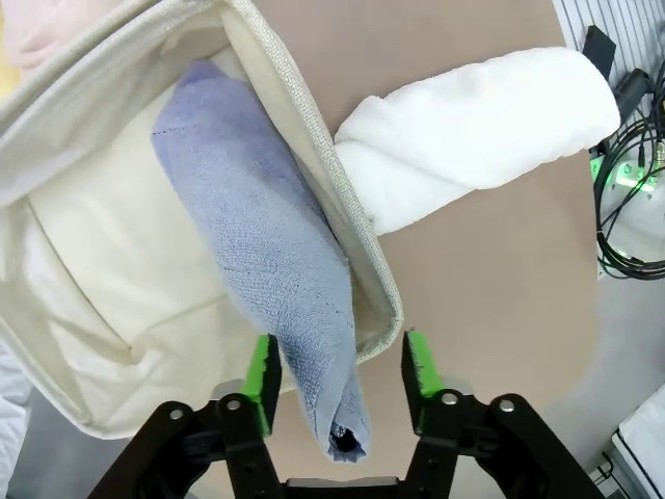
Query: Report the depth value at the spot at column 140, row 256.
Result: Roughly 30.5 centimeters from the viewpoint.
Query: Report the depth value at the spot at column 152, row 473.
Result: Roughly 7.8 centimeters from the viewpoint.
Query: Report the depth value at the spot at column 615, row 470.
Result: Roughly 235.5 centimeters from the viewpoint.
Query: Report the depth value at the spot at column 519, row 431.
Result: Roughly 8.5 centimeters from the viewpoint.
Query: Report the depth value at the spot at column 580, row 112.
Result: Roughly 23.1 centimeters from the viewpoint.
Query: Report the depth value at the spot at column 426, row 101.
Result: Roughly 23.7 centimeters from the viewpoint.
